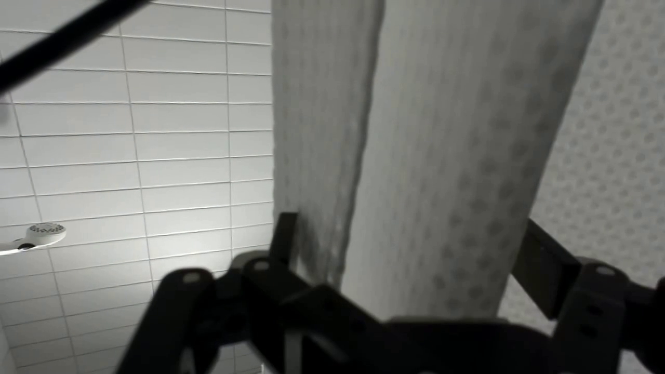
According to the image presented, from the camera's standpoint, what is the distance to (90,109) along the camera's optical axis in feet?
2.968

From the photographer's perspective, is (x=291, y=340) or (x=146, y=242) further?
(x=146, y=242)

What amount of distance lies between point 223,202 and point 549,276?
1057 millimetres

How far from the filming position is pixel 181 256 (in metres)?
1.132

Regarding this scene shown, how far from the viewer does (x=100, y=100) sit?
35.59 inches

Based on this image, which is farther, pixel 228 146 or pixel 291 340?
pixel 228 146

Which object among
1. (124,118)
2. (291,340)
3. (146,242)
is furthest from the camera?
(146,242)

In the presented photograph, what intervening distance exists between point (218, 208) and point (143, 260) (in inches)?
10.22

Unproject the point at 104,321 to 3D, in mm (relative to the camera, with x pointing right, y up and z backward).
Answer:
(-677, -398, -1129)

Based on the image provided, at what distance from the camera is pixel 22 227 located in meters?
0.952

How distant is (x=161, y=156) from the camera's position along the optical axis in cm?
100.2

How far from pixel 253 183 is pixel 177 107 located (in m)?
0.292

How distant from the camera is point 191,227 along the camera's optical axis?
110.7 cm

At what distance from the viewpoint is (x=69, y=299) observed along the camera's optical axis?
106.8cm

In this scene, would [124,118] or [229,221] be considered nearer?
[124,118]

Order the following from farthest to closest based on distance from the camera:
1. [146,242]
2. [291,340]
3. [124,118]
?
[146,242], [124,118], [291,340]

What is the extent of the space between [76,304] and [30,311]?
10.7 cm

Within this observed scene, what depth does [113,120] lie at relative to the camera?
93.1 centimetres

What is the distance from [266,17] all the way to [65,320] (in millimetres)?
1010

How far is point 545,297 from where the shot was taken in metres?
0.132

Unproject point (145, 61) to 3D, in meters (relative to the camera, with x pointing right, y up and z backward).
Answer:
(-0.445, 0.300, -0.905)

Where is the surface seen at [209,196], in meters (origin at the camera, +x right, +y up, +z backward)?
(-0.354, -0.027, -1.090)

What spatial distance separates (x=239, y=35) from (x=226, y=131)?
0.817 ft
